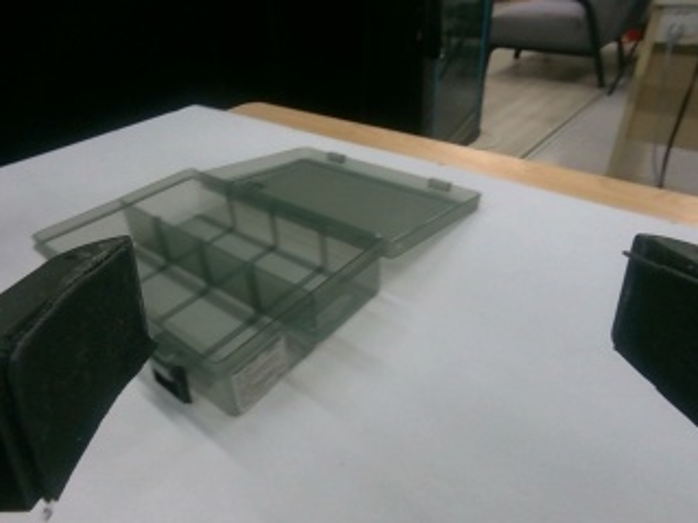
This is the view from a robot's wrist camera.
how much farther is the spot at pixel [485, 105] compared to the spot at pixel [97, 386]
By about 2754 millimeters.
how much farther is the spot at pixel [511, 192] compared to the spot at pixel [365, 452]
By about 199 millimeters.
how much farther is the spot at pixel [609, 360] compared to the spot at pixel [664, 454]
By about 46 millimeters.
Any idea how far the spot at pixel [609, 360] is from the spot at pixel [365, 452]?
Just about 141 millimeters.
Could you estimate how far the spot at pixel [44, 388] is from the camera?
Roughly 62 millimeters.
Determine the distance from the spot at pixel [485, 105] to the spot at pixel [44, 388].
It comes to 3044 millimeters.
